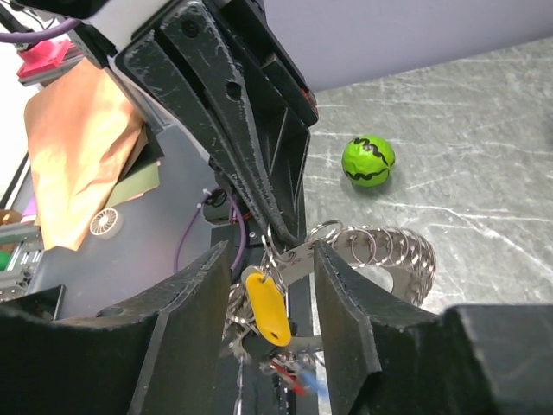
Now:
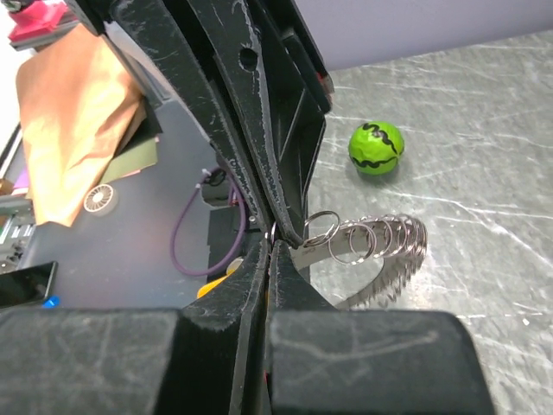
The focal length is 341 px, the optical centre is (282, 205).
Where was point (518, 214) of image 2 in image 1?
[509, 218]
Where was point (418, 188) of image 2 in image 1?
[411, 197]
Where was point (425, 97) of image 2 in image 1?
[414, 110]
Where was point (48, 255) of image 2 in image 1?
[56, 279]
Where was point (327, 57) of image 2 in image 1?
[318, 78]
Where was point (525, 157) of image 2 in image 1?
[513, 163]
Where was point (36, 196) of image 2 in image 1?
[44, 222]
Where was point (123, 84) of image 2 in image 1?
[126, 112]
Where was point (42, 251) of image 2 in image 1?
[50, 275]
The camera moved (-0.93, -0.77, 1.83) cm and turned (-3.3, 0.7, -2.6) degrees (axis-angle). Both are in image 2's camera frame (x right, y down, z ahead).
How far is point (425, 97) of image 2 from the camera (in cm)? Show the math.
Same point in image 1: (414, 110)
Lens distortion: small
Without the rotation = (414, 110) rotated by (3.3, -0.7, 2.6) degrees = (416, 95)
Disparity in x = 416 - 425 = -9 px, too small to triangulate
Depth by eye: about 61.0 cm
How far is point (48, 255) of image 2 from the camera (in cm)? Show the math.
Same point in image 1: (56, 279)
Lens distortion: small
Without the rotation = (56, 279) rotated by (3.3, -0.7, 2.6) degrees = (50, 249)
Disparity in y = 249 - 255 = -6 px, too small to triangulate
Depth by eye: about 61.7 cm
